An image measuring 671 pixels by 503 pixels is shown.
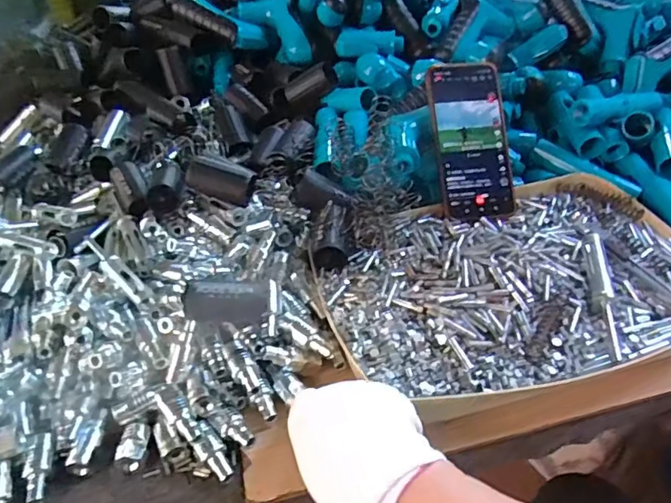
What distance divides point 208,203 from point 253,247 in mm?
77

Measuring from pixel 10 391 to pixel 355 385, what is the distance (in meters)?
0.286

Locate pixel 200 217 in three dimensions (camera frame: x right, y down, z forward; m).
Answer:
(-0.136, -0.034, 0.525)

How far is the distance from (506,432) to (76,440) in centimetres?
33.5

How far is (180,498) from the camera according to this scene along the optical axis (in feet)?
1.263

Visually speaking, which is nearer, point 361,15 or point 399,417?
point 399,417

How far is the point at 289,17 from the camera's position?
702mm

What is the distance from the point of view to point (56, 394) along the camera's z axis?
0.430m

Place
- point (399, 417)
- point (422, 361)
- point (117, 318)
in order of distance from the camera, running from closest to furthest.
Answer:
1. point (399, 417)
2. point (422, 361)
3. point (117, 318)

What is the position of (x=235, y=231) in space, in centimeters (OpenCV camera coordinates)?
(-9.7, -1.9, 50.9)

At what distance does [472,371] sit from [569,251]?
176 mm

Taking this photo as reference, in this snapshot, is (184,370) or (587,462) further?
(587,462)

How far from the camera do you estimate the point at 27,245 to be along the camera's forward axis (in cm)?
52.9

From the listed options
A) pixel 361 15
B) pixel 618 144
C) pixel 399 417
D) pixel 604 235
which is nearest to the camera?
pixel 399 417

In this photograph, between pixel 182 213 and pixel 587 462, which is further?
pixel 587 462

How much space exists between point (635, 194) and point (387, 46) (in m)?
0.345

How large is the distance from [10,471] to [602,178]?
0.618m

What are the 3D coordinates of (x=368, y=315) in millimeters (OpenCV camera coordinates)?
(28, 54, 435)

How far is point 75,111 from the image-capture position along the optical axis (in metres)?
0.704

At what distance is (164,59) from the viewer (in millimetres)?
702

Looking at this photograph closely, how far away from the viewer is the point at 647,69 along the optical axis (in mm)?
625

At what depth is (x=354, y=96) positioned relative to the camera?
627 millimetres

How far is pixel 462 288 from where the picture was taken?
1.438 feet
